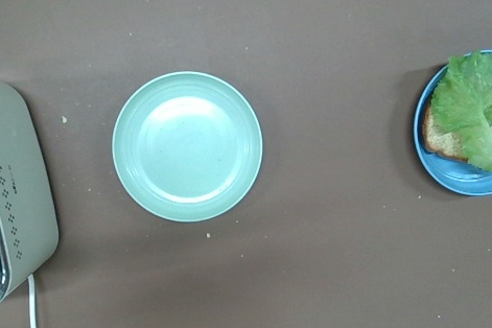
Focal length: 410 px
If you covered the half of the photo that does show the sandwich at pixel (474, 112), which half would stay visible, right or left?
A: left
B: right
Answer: A: left
If I pad the canvas so the sandwich at pixel (474, 112) ends up centred, which side needs no padding, right or left?
A: right
B: left
Answer: B: left
